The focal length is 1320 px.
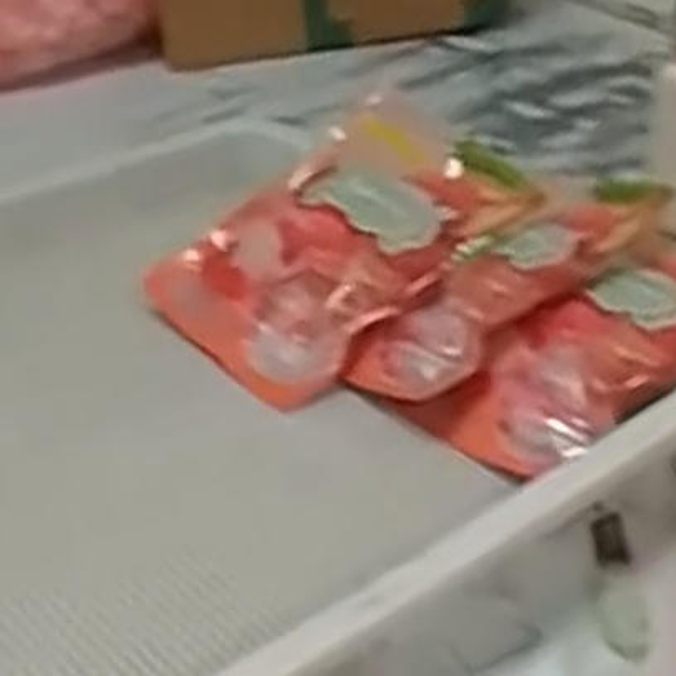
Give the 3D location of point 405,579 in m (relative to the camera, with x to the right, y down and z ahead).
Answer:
(0.029, 0.105, 0.565)

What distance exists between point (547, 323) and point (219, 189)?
33.6 centimetres

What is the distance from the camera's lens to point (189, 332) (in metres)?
0.807

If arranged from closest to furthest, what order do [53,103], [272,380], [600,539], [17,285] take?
[600,539]
[272,380]
[17,285]
[53,103]

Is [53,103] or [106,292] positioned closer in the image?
[106,292]

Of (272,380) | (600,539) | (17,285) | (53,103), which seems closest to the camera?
(600,539)

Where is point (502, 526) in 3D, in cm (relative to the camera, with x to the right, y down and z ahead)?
(7.6, 8.6, 59.8)

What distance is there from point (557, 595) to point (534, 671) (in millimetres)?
65

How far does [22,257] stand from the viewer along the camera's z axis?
908mm

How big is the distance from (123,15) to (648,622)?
2.884ft

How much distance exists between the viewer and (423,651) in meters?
0.612

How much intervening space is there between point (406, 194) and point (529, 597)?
27.3 cm

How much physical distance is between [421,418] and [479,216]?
145 mm

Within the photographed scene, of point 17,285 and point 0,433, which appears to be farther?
point 17,285

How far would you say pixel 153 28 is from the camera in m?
1.259

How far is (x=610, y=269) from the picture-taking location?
776 mm

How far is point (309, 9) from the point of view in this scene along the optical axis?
5.000 feet

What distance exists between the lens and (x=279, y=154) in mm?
994

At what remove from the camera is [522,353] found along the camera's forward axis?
74.8 cm

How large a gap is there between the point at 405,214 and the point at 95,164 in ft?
0.845

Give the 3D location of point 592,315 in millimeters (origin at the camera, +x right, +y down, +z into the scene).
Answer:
(145, -13, 749)

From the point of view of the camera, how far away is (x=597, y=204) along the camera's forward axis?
31.44 inches

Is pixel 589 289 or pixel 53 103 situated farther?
pixel 53 103
